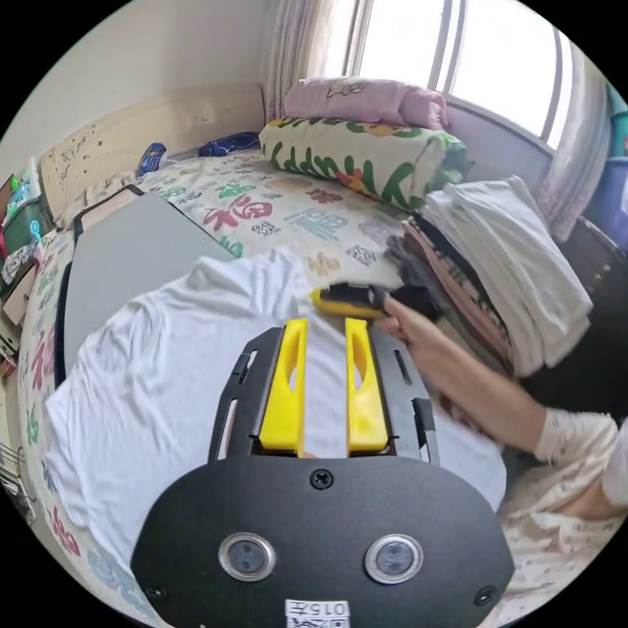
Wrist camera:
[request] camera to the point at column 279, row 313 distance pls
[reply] approximately 40.0 cm
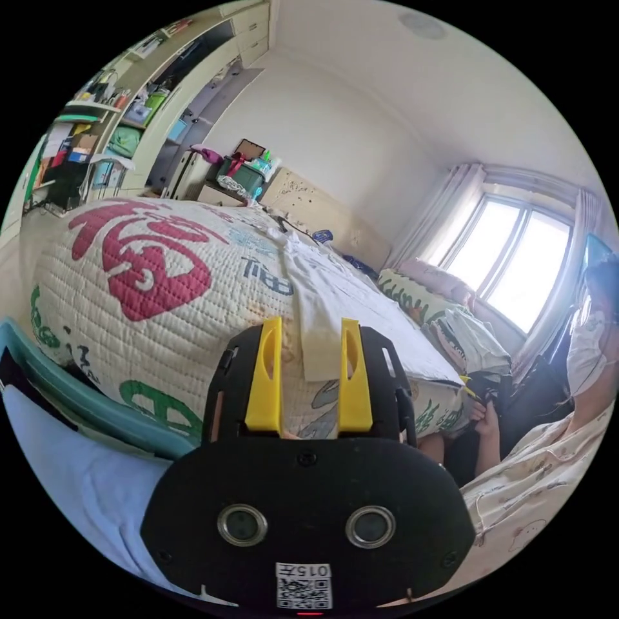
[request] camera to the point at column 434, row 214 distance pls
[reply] approximately 229.7 cm
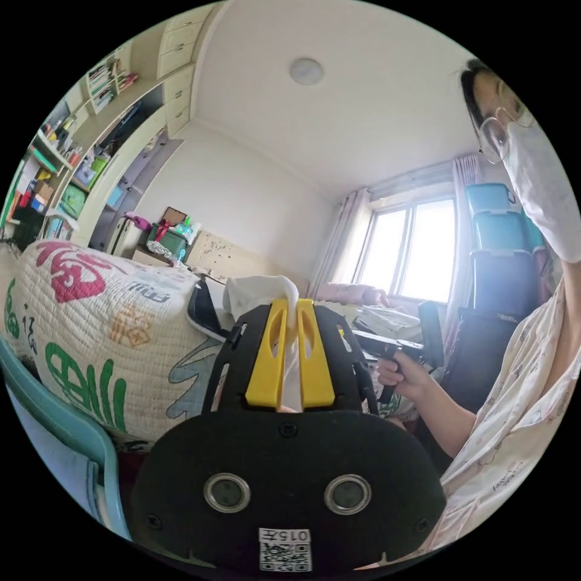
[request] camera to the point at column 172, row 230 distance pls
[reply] approximately 206.9 cm
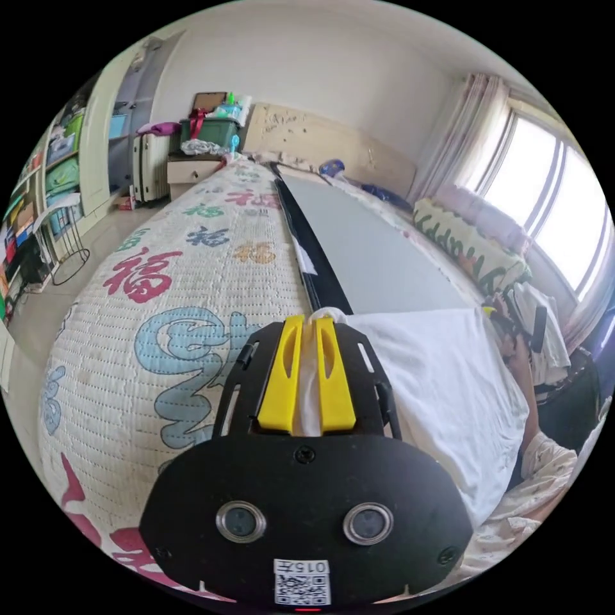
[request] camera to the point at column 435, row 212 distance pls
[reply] approximately 120.6 cm
